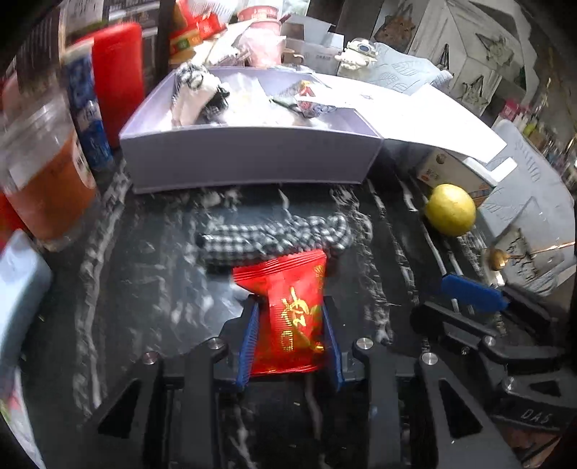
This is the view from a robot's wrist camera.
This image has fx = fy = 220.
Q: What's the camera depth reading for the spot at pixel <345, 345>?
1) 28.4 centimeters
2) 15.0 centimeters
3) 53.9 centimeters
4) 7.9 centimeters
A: 4) 7.9 centimeters
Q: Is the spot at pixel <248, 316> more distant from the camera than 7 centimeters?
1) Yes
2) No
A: 1) Yes
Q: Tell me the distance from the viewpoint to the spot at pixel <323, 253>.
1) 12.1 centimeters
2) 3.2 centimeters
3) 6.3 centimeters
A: 1) 12.1 centimeters
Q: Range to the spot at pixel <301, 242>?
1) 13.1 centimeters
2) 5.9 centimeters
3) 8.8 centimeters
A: 1) 13.1 centimeters
